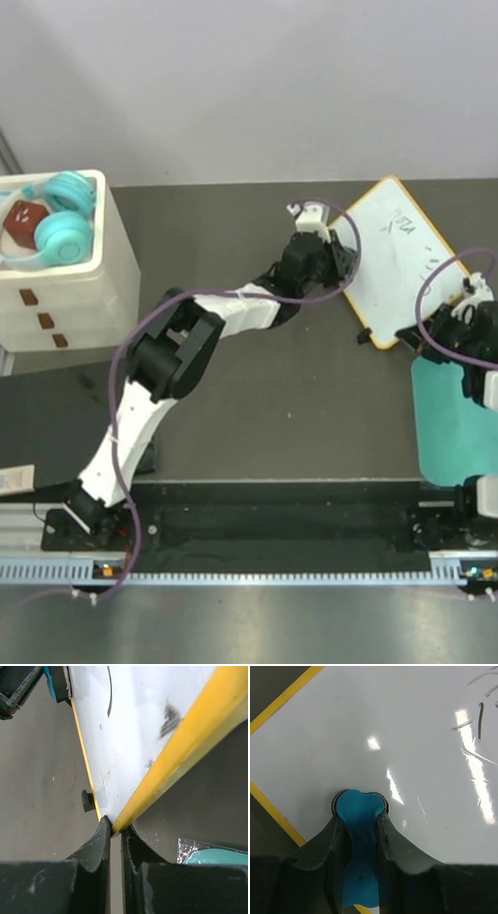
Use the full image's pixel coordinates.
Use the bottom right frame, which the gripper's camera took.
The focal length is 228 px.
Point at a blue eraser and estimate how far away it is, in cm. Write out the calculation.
Position in the image: (359, 817)
Edges: (357, 903), (360, 791)
Span in the image = √((360 − 357)² + (903 − 791)²) = 112 px
True span ≈ 6.4 cm
Depth = focal length × true span / span in the image = 228 × 6.4 / 112 = 13.0 cm
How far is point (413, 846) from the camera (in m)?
0.09
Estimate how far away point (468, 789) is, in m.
0.15
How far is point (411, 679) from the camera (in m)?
0.15
